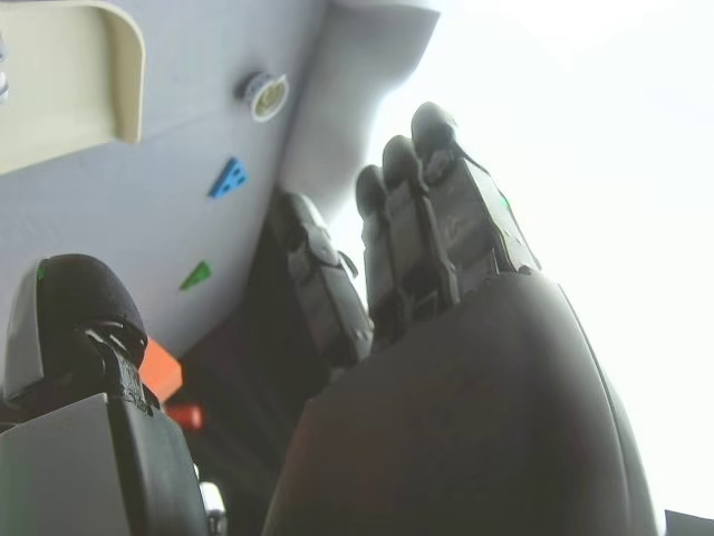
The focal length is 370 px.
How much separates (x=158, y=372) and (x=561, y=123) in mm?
467

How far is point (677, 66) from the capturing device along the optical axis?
24.0 centimetres

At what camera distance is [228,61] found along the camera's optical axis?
0.275 m

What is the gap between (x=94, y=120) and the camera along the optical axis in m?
0.222

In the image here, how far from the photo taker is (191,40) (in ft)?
0.776

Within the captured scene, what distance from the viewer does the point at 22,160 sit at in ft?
0.601

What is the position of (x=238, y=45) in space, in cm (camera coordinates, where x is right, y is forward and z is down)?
(-10.6, 27.0, -17.8)

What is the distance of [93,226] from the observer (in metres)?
0.287

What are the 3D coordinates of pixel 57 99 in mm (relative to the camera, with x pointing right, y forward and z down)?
(-174, 192, -99)

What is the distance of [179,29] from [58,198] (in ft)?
0.445

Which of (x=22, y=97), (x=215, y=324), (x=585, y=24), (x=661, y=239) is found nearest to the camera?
(x=22, y=97)

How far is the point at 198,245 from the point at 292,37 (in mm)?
263

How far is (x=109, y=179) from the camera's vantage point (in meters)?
0.267

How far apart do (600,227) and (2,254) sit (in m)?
0.479

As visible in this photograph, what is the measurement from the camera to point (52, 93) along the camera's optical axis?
18.6 centimetres

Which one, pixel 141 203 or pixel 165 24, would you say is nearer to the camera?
pixel 165 24

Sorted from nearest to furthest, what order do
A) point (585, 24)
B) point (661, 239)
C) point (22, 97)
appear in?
point (22, 97) → point (585, 24) → point (661, 239)

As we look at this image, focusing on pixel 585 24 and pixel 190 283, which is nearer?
pixel 585 24

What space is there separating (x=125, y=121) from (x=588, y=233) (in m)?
0.398

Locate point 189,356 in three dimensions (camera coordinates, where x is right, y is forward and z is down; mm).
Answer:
(-403, 768, 150)

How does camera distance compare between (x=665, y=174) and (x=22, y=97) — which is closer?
(x=22, y=97)

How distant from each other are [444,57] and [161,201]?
280 mm

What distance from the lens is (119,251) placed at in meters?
0.340
